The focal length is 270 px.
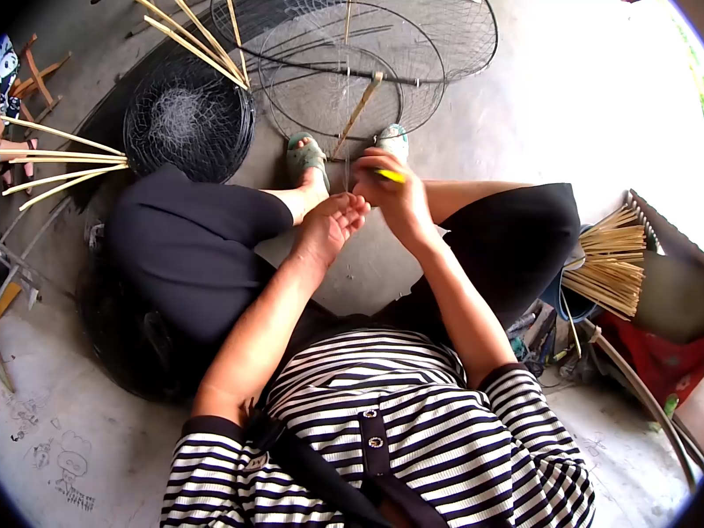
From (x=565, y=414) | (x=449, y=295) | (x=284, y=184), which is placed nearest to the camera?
(x=449, y=295)

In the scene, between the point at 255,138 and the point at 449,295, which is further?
the point at 255,138

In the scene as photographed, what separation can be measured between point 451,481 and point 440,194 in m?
0.424

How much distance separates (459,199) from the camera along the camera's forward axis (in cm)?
43.3

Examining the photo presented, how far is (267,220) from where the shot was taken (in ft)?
1.457

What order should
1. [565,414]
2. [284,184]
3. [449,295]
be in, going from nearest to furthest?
1. [449,295]
2. [284,184]
3. [565,414]

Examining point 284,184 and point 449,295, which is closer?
point 449,295

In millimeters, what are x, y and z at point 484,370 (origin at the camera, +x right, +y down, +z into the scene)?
(172, 138, 303)

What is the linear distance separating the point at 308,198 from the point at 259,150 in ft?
0.662

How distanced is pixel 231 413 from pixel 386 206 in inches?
12.10

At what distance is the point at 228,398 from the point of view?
26.4cm

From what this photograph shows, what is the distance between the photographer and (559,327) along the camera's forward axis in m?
0.842

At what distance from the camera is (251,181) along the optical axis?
607mm

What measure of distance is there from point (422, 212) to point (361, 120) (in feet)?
1.326

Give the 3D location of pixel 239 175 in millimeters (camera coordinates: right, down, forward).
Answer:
(-272, -216, 596)

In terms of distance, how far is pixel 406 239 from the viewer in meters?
0.327

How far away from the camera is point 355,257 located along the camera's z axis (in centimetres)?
67.9

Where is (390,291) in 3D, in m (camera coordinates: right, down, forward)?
(0.102, 0.072, 0.713)

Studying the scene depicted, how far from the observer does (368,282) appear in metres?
0.702

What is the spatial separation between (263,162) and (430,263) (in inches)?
18.63

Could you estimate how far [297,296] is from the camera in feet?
1.143

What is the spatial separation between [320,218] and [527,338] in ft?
2.840
